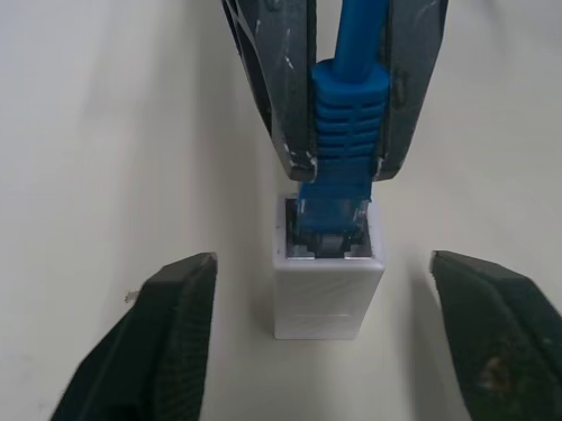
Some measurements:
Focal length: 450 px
How much distance separates the camera from the white coupler @ (329, 281)?
a: 0.054 m
b: 0.084 m
Answer: b: 0.084 m
From where the camera stands, is the point at (482, 296) or the point at (197, 188) closer?
a: the point at (197, 188)
b: the point at (482, 296)
Answer: b: the point at (482, 296)
Find the depth of the point at (108, 127).
a: 0.304 m
b: 0.147 m
Answer: b: 0.147 m
Depth check: is the point at (313, 106) in front of the point at (450, 316) from the camera's point of view?
a: No
b: Yes
Answer: b: Yes
What's the range from the camera to the point at (304, 383)?
a: 0.166 m
b: 0.096 m
Answer: b: 0.096 m
